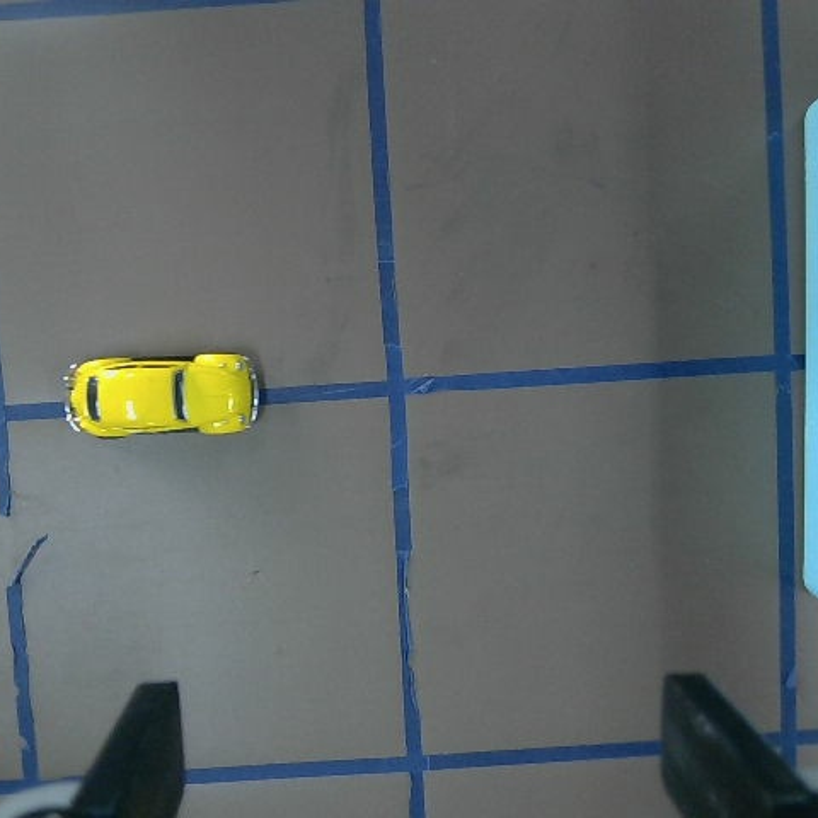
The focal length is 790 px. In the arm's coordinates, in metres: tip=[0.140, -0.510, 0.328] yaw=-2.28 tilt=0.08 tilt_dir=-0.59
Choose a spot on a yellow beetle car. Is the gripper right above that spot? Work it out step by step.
Yellow beetle car: pixel (208, 392)
Where the gripper would land: (385, 496)
Gap right in the picture ~ -0.100 m
Gap up in the picture ~ 0.066 m
Picture right, in the arm's axes = (cos(yaw), sin(yaw)) = (cos(-2.28), sin(-2.28)) = (-0.651, -0.759)
Picture up, in the arm's axes = (-sin(yaw), cos(yaw)) = (0.759, -0.651)
Move = gap right * picture right + gap up * picture up = -0.100 * (-0.651, -0.759) + 0.066 * (0.759, -0.651) = (0.115, 0.033) m
New position = tip + move = (0.140, -0.510) + (0.115, 0.033) = (0.255, -0.477) m
Distance to move = sqrt(0.115**2 + 0.033**2) = 0.120 m
Lined up (within 0.02 m)? 0.120 >= 0.02, so no
